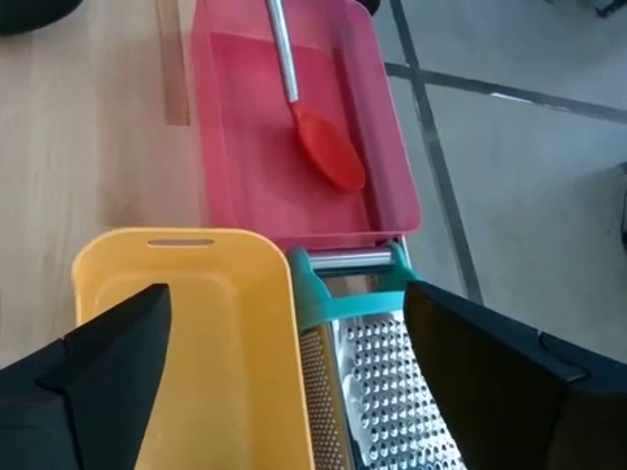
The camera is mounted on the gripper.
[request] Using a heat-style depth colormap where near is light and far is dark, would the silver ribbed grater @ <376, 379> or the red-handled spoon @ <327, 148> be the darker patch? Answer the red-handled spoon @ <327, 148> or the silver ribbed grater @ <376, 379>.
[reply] the red-handled spoon
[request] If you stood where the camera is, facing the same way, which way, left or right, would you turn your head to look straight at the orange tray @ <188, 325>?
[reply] left
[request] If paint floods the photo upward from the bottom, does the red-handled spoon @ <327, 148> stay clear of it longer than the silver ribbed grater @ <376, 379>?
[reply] yes
